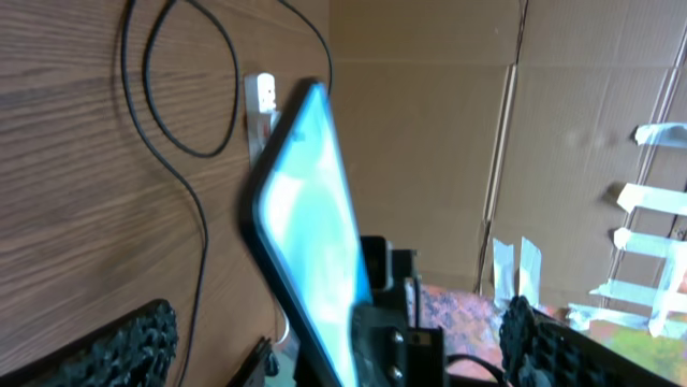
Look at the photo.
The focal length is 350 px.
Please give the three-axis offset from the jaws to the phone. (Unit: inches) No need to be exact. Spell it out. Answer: one inch to the left; one inch up; one inch forward
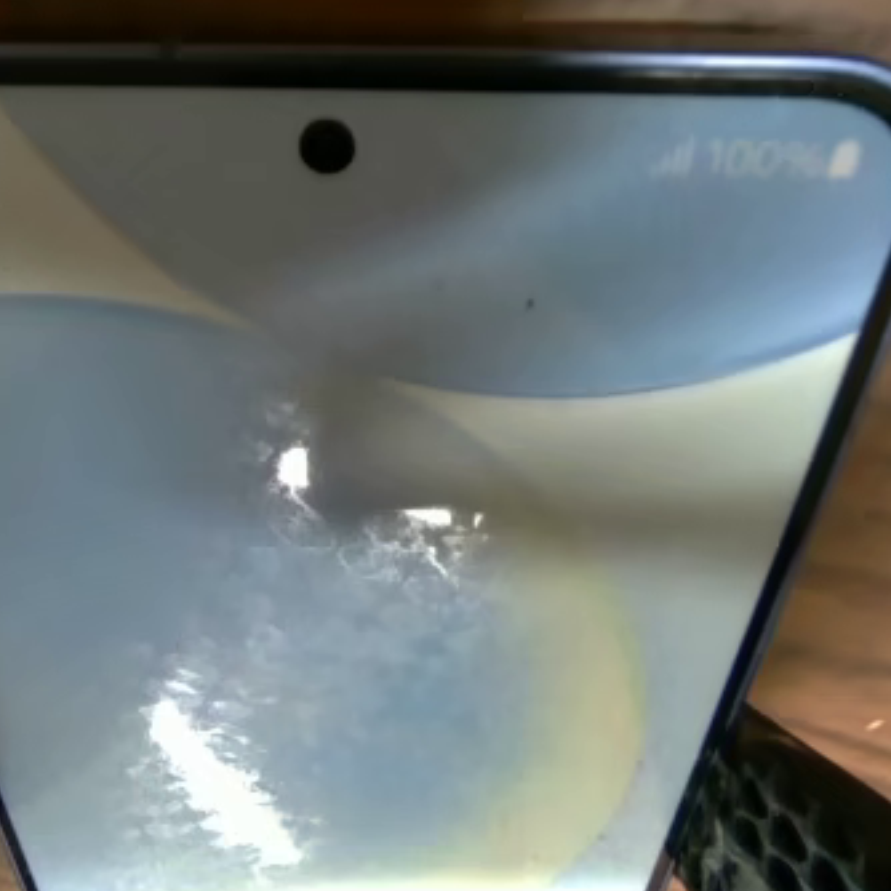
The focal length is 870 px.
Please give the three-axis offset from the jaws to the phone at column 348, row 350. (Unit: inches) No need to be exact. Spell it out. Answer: zero inches to the right; two inches up; zero inches back
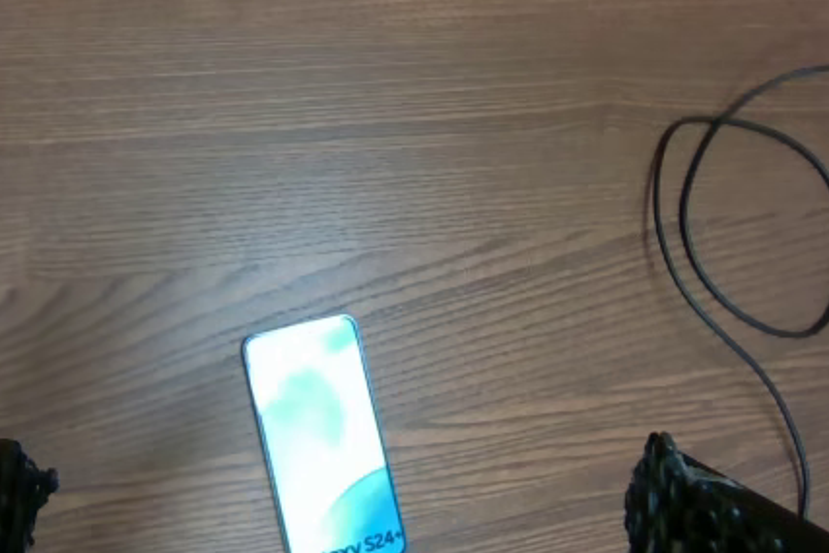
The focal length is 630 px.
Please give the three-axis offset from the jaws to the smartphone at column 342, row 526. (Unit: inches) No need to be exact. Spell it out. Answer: zero inches to the right; ten inches down; eight inches forward
